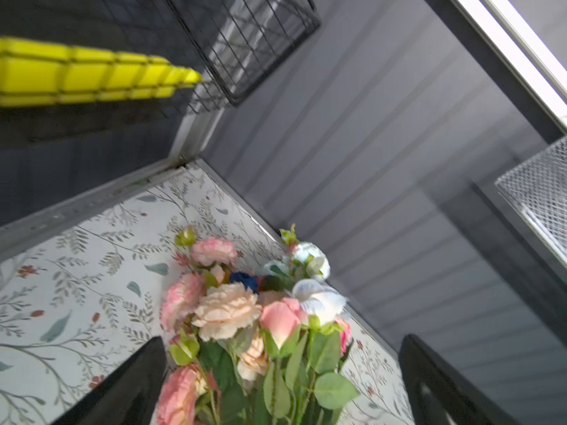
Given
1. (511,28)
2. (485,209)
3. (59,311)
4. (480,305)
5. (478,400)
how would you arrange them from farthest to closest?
1. (480,305)
2. (485,209)
3. (511,28)
4. (59,311)
5. (478,400)

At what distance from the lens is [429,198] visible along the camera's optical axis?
418mm

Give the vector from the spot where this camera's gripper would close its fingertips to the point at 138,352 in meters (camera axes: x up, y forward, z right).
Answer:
(0.006, -0.013, -0.049)

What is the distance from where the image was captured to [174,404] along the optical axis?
0.229 metres

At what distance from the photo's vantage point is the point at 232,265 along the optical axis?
36.8 cm

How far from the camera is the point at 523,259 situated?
15.88 inches

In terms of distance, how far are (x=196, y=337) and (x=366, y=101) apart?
396 millimetres

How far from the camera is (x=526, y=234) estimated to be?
38.5cm

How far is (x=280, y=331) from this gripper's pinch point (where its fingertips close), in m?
0.184

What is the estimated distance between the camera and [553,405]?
49.8cm

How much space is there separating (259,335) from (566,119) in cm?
44.6

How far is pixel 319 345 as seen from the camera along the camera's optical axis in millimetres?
313

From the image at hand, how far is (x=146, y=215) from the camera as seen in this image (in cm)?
37.8

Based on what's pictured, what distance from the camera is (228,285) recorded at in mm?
259

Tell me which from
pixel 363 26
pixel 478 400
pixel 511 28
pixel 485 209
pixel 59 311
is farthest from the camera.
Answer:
pixel 485 209

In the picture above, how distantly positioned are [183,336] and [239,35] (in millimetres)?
414

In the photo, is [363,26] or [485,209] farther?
[485,209]

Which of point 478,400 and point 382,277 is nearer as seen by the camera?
point 478,400

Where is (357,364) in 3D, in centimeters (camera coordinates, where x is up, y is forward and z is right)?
(-28.1, 47.2, 14.6)

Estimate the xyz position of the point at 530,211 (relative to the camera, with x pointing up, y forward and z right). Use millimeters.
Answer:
(1, 269, 278)

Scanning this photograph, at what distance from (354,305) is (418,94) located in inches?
17.39

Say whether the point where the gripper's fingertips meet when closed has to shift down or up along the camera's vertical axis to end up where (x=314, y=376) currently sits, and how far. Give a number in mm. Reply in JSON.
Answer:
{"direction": "down", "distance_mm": 133}

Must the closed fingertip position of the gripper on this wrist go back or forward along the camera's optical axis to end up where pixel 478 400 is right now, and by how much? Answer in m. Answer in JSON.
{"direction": "back", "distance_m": 0.031}

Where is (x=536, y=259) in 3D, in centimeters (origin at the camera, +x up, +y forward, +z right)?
(-7.3, 39.5, 42.0)

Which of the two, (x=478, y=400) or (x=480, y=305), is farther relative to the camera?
(x=480, y=305)

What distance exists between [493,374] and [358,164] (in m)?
0.532

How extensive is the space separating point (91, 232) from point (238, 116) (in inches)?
12.20
